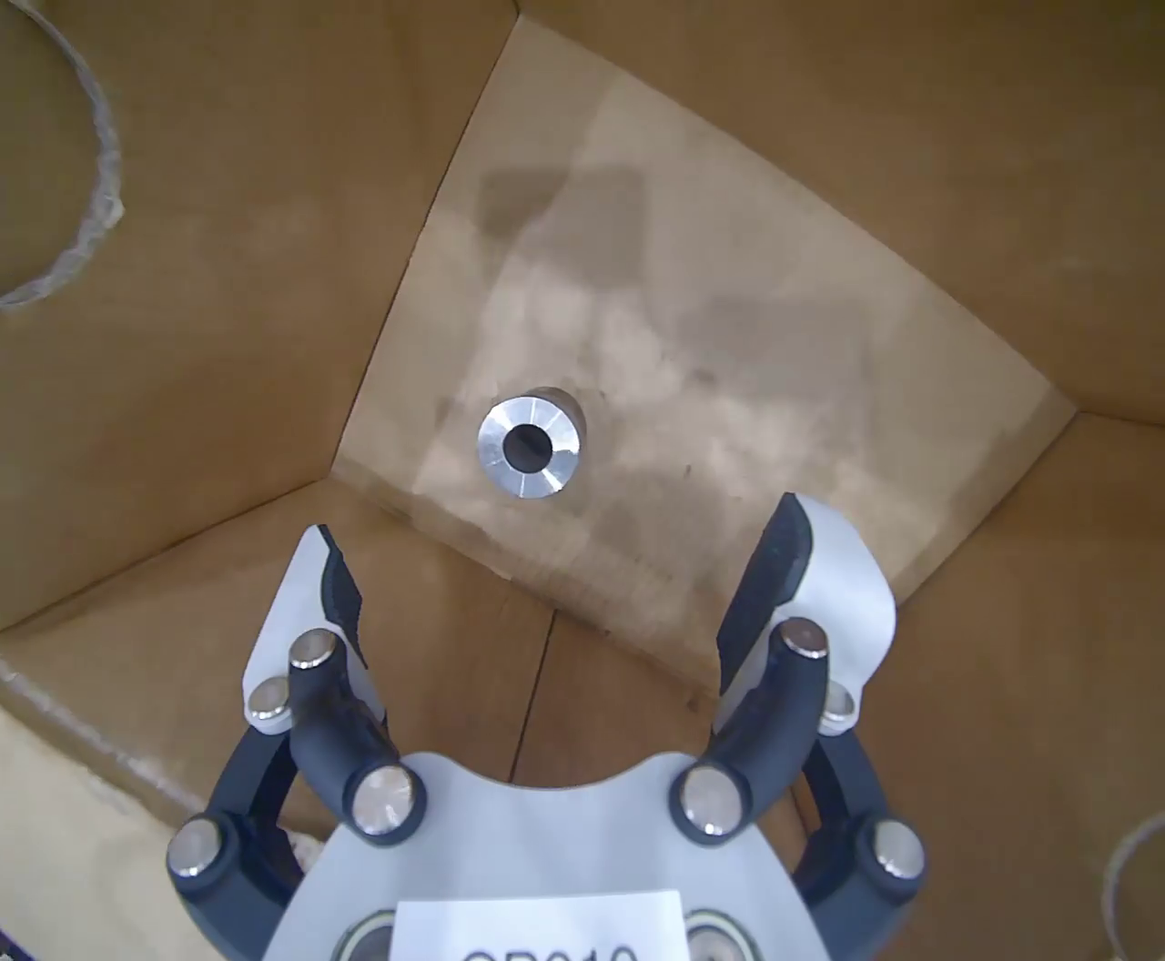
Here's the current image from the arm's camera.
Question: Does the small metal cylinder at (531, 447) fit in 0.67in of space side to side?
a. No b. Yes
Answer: a. No

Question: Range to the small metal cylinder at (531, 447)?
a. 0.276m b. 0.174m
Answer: b. 0.174m

